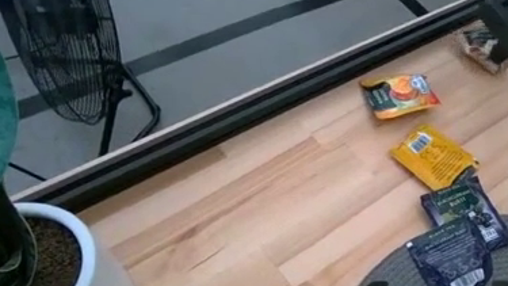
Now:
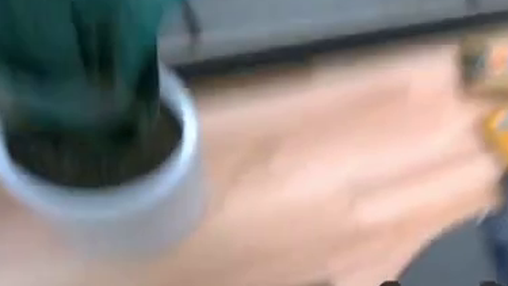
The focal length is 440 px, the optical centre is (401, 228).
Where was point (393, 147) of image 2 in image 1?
[311, 199]
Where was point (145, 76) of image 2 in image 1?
[7, 227]
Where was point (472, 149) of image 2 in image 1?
[389, 179]
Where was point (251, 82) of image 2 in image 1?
[164, 175]
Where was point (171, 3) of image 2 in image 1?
out of view
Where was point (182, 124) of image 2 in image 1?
[80, 247]
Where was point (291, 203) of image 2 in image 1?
[220, 281]
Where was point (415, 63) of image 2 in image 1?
[320, 111]
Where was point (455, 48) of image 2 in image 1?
[359, 85]
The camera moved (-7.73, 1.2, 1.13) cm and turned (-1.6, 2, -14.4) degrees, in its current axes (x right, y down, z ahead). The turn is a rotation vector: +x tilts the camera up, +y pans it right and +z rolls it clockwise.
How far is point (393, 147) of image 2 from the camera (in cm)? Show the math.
Match in image 1: (311, 199)
Lens distortion: small
Without the rotation = (311, 199) rotated by (1.6, -2, 14.4) degrees = (306, 163)
Parallax in x = 306 - 393 = -87 px
Pixels from centre = 306 - 401 = -95 px
Depth = (focal length * move right - pixels from centre * move ahead) / parallax = (440 * (-7.73) - (-95) * 1.13) / (-87) = (-3401.2 - (-107.35)) / (-87) = -3293.85 / (-87) = 37.9 cm
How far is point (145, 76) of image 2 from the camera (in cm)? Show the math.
Match in image 1: (7, 227)
Lens distortion: too large to triangulate
Estimated depth: about 18.7 cm
